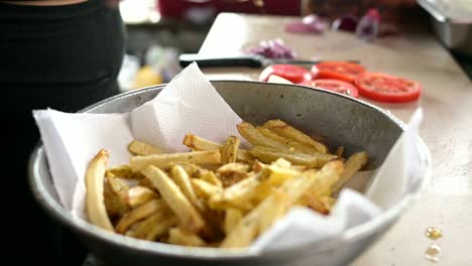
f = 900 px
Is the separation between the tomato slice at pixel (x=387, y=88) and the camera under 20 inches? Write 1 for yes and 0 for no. 0
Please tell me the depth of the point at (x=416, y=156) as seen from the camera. 23.0 inches
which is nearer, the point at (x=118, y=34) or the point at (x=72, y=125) the point at (x=72, y=125)
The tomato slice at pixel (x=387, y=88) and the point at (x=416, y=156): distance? 14.3 inches
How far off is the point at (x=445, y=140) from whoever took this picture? 32.8 inches
